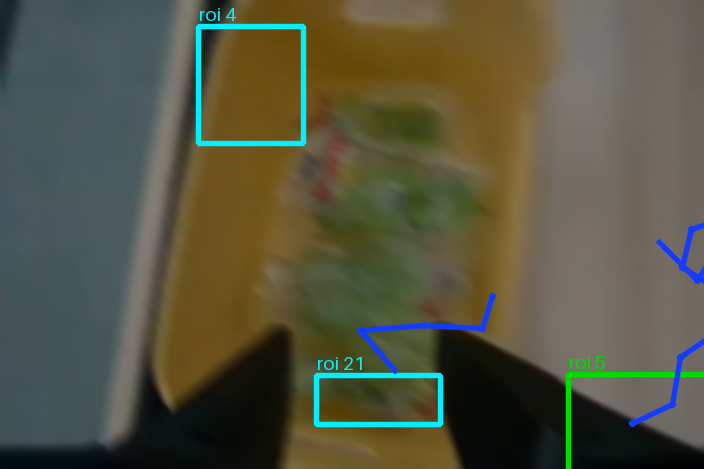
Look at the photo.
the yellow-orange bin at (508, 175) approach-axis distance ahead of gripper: 60 millimeters
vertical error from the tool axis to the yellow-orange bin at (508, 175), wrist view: up: 31 millimeters
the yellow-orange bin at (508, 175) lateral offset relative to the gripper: right: 54 millimeters
